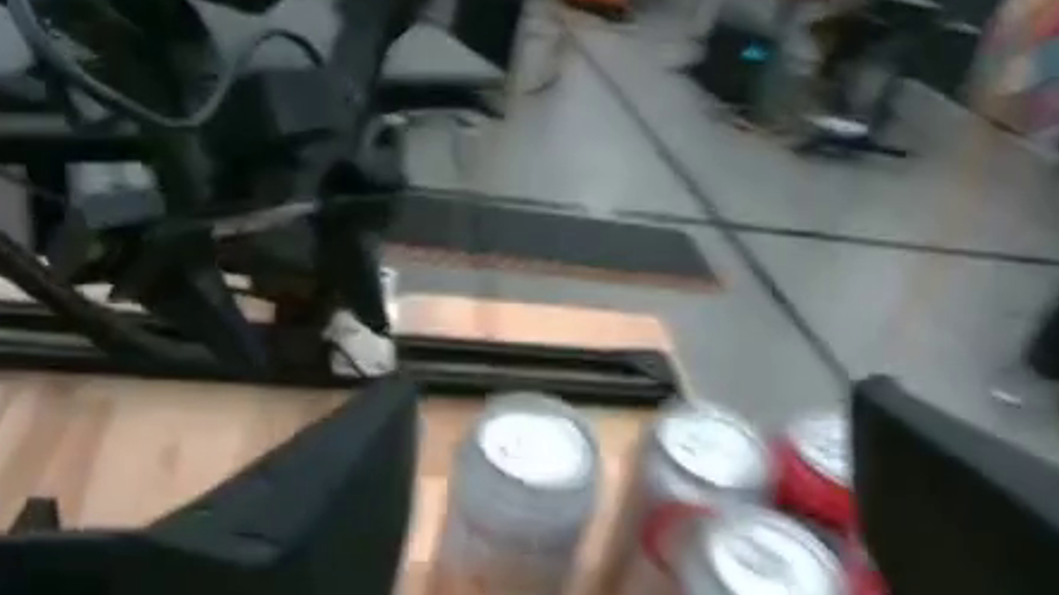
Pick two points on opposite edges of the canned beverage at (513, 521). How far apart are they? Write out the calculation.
Actual size ≈ 5.4 cm
Endpoints: (447, 507), (578, 535)
Apparent size = sqrt((578 - 447)^2 + (535 - 507)^2) = 134 px
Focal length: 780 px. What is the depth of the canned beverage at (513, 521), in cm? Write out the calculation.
Depth = focal length * actual size / apparent size = 780 * 5.4 / 134 = 31.4 cm
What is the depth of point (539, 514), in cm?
30.2
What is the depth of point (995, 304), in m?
3.259
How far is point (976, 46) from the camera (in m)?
4.928
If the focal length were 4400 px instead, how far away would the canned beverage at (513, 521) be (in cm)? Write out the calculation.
Depth = focal length * actual size / apparent size = 4400 * 5.4 / 134 = 177.3 cm
